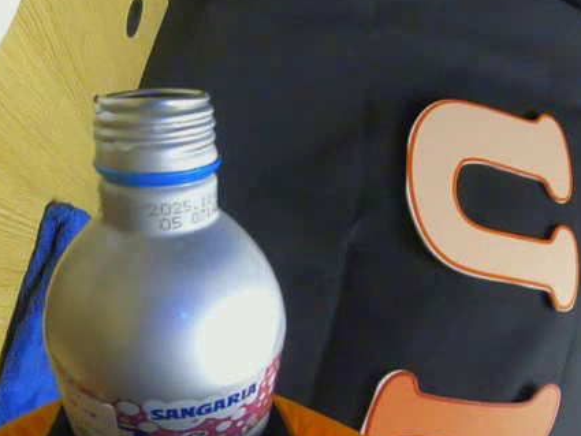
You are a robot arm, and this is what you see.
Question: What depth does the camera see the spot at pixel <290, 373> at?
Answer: 15.9 inches

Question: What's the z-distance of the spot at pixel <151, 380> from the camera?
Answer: 2.9 inches

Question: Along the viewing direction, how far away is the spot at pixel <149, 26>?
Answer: 17.4 inches

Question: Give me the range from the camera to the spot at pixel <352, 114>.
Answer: 19.3 inches

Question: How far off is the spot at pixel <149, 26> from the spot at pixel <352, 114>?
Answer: 10.2 inches

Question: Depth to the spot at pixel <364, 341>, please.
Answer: 16.6 inches

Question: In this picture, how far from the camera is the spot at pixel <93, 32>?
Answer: 11.1 inches

